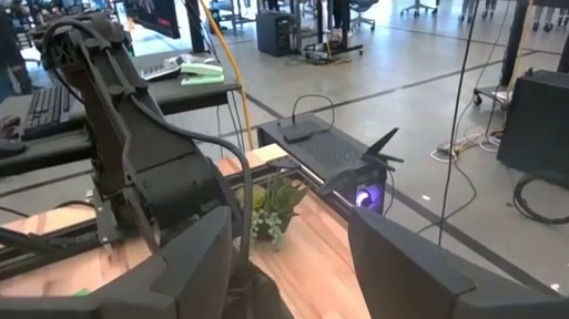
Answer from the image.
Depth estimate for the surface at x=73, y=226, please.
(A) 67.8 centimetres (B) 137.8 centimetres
(A) 67.8 centimetres

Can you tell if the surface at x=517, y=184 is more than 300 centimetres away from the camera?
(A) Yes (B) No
(B) No

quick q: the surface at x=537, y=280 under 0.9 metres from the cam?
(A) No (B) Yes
(A) No

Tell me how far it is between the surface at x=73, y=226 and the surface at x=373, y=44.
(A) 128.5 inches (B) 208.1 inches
(B) 208.1 inches

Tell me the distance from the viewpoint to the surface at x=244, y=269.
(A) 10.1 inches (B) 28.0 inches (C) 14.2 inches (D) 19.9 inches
(A) 10.1 inches

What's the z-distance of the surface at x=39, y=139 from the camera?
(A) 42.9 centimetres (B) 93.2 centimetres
(B) 93.2 centimetres

